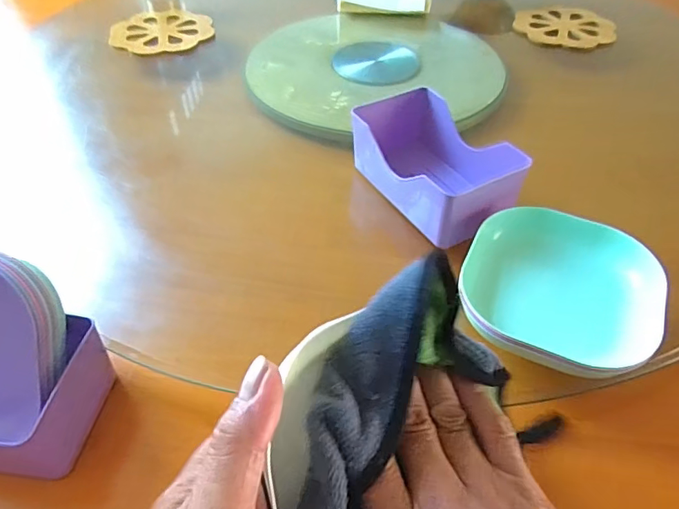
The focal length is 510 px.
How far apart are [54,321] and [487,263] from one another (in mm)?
299

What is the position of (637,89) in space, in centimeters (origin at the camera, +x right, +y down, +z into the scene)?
(35.0, -19.4, 59.3)

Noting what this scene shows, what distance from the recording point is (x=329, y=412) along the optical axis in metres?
0.220

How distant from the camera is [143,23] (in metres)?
0.726

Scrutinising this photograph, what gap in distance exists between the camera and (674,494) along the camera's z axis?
12.89 inches

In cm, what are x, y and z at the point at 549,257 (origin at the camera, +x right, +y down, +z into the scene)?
(16.0, 0.2, 38.5)

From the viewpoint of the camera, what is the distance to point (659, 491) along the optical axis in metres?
0.328

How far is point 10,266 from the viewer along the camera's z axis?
0.308 metres

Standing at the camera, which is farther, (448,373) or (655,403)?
(655,403)

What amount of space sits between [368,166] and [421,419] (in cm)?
27.4

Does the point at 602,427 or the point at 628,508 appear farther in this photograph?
the point at 602,427

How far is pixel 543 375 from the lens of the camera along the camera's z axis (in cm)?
34.8

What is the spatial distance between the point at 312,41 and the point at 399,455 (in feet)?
2.032

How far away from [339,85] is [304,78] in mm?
48

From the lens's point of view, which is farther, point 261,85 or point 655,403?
point 261,85

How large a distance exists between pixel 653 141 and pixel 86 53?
2.372 feet

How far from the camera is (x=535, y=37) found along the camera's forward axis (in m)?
0.703

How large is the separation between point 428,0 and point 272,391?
2.290 feet

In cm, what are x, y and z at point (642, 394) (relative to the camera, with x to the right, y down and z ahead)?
(22.5, 10.4, 37.4)

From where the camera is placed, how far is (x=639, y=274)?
361 millimetres

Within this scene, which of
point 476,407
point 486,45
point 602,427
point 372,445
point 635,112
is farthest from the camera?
point 486,45

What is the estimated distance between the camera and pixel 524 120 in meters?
0.623

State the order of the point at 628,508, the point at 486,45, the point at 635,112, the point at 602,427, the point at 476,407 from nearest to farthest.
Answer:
the point at 476,407 → the point at 628,508 → the point at 602,427 → the point at 635,112 → the point at 486,45
